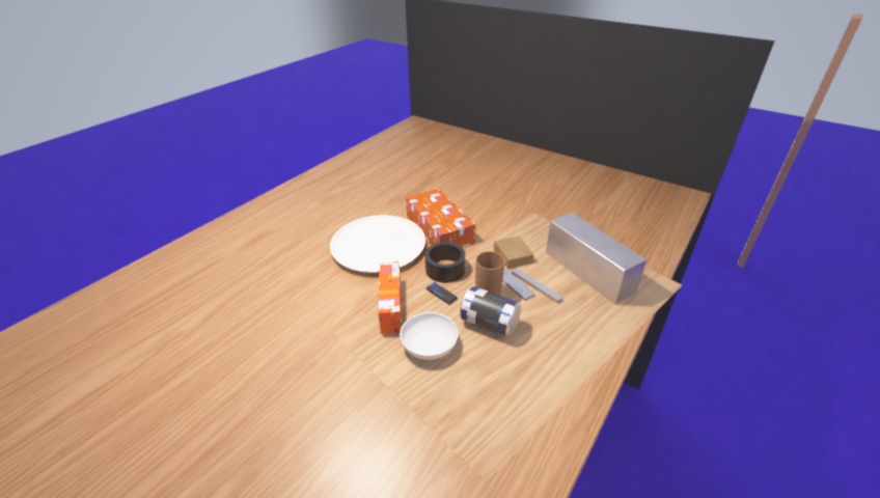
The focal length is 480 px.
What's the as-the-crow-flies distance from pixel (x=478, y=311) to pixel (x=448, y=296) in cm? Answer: 12cm.
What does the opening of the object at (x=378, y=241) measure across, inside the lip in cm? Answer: 23cm.
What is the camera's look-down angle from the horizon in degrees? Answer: 37°.
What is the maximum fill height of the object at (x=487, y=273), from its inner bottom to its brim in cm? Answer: 9cm.
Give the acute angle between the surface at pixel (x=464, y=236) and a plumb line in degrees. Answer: 0°.
